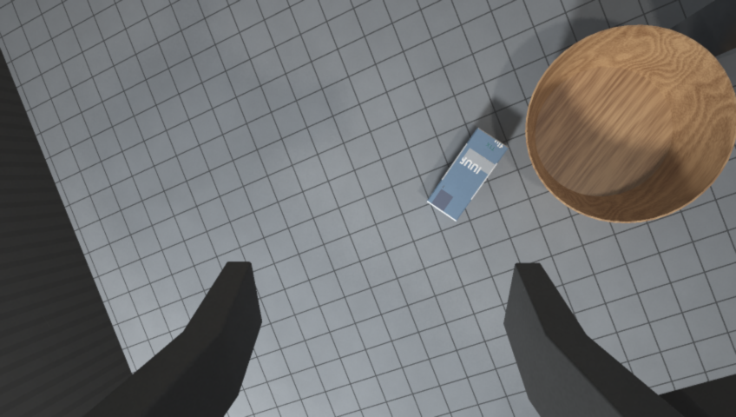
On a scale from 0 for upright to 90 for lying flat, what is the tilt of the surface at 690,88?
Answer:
About 18 deg.
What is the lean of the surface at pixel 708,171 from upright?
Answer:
About 16 deg.
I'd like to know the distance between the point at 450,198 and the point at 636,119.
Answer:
About 0.14 meters.
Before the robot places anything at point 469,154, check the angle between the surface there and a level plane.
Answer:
About 0 deg.
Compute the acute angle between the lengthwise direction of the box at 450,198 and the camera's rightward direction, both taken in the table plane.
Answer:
About 56 deg.
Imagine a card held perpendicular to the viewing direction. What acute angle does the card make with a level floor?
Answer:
About 11 deg.
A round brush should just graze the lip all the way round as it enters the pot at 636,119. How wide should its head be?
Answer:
About 0.12 meters.
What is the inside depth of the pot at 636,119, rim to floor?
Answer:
About 0.04 meters.
